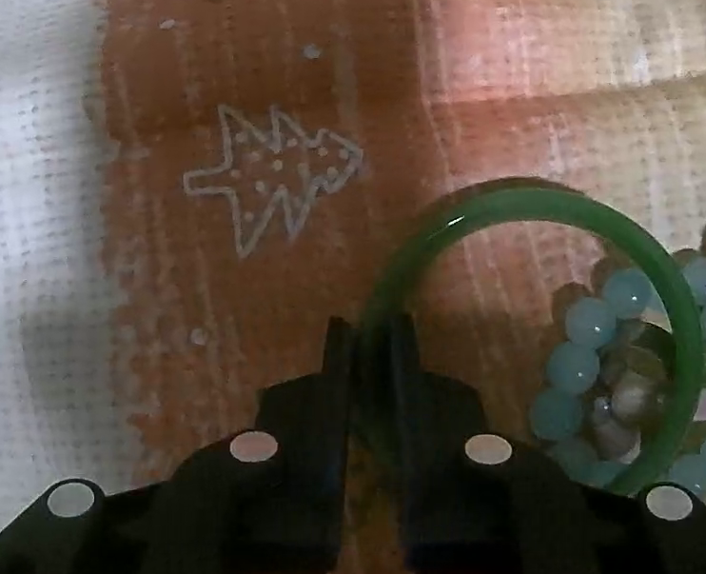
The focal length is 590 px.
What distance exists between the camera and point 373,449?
118 millimetres

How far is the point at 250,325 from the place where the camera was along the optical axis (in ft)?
0.41

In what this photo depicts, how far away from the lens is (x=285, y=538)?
7.1cm

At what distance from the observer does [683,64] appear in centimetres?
12.7

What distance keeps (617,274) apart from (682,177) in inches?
1.20

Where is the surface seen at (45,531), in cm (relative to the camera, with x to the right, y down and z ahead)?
(-3.9, 3.3, 6.3)

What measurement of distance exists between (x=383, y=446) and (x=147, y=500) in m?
0.06

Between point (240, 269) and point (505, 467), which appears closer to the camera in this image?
point (505, 467)

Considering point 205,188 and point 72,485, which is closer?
point 72,485

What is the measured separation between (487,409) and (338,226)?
52mm

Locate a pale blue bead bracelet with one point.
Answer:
(606, 329)

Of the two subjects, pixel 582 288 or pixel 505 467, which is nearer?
pixel 505 467

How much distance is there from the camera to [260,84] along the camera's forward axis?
13.1 centimetres

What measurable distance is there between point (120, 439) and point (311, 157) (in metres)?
0.08

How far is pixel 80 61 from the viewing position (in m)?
0.13

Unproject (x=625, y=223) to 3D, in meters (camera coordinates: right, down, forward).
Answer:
(0.060, -0.013, 0.119)

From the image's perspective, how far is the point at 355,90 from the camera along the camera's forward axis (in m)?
0.13

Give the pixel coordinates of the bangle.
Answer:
[535, 234]

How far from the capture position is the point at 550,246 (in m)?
0.12
